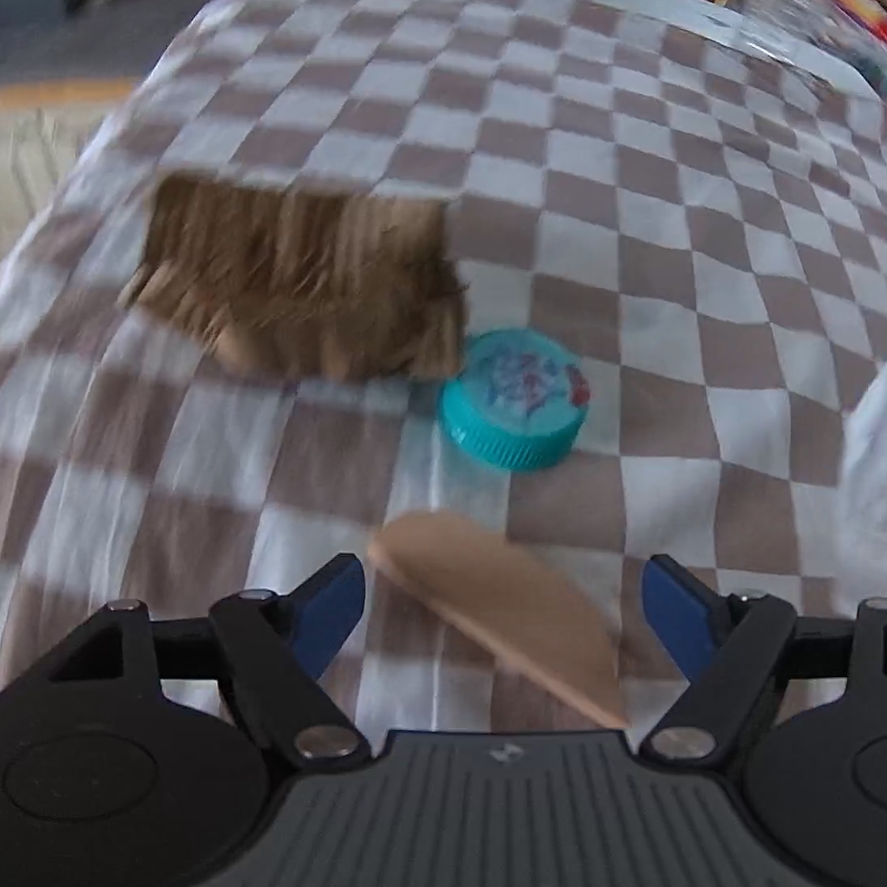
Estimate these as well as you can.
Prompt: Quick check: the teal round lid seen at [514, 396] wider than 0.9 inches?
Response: Yep

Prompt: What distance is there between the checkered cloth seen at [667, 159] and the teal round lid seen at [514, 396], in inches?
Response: Approximately 8.3 inches

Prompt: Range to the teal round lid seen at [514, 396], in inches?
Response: Approximately 7.5 inches

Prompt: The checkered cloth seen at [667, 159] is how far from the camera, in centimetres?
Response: Approximately 31.4 centimetres

